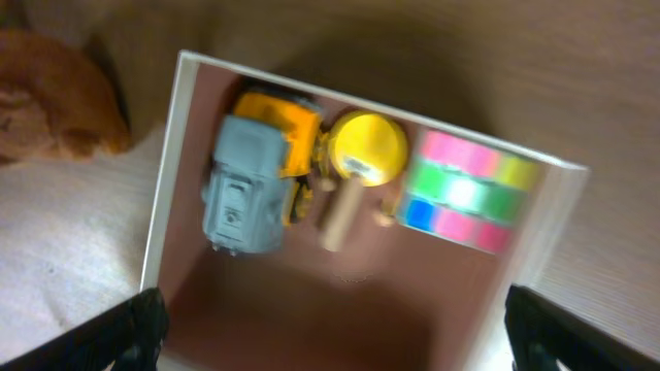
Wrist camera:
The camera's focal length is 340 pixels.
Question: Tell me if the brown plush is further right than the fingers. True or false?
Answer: False.

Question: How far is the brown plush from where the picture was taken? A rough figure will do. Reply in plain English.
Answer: In camera coordinates, the brown plush has a depth of 23 cm.

